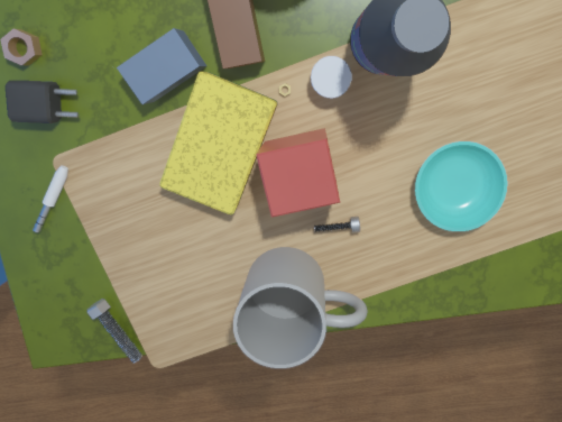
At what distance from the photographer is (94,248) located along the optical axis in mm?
537

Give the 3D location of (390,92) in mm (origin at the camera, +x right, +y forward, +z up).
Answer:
(97, 484, 104)

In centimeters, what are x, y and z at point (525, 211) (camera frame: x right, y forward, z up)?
(22.8, 50.3, -0.1)

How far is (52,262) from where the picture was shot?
0.544 meters

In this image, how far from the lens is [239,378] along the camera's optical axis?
131.8 centimetres

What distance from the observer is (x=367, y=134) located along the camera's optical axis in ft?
1.622

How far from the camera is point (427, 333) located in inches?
49.70

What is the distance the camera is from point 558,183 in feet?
1.622

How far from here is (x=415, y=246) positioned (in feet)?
1.698

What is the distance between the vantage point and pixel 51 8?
486 mm
